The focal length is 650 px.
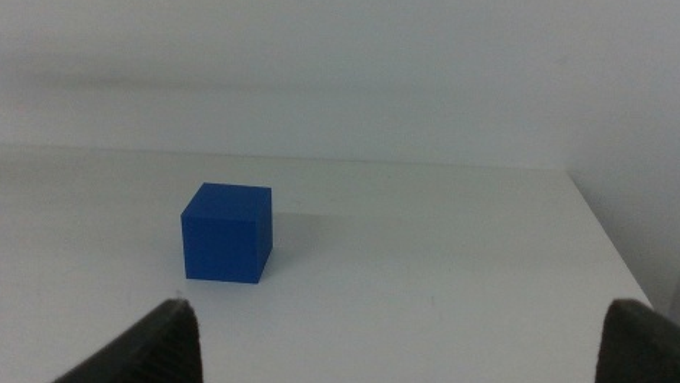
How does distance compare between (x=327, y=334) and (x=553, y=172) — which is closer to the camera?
(x=327, y=334)

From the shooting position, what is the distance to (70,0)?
1.935ft

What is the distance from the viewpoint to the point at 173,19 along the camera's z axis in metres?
0.594

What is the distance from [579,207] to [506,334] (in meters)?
0.214

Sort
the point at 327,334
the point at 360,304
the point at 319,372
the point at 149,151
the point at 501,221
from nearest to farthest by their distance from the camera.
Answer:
1. the point at 319,372
2. the point at 327,334
3. the point at 360,304
4. the point at 501,221
5. the point at 149,151

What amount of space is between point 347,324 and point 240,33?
306 mm

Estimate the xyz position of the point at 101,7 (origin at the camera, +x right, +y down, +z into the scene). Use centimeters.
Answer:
(-21.4, -16.5, 59.2)

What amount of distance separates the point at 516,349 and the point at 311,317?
130 millimetres

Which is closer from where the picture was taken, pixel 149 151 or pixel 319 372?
pixel 319 372

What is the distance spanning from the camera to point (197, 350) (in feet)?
0.384

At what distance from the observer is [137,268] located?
469mm

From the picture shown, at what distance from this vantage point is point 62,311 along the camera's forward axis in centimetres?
42.2

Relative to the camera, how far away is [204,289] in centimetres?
44.7

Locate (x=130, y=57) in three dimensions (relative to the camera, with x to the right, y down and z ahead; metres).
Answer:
(-0.195, -0.125, 0.612)

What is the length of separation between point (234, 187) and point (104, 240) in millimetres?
112

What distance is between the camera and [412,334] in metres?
0.413

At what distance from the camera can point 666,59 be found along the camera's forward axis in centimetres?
59.7
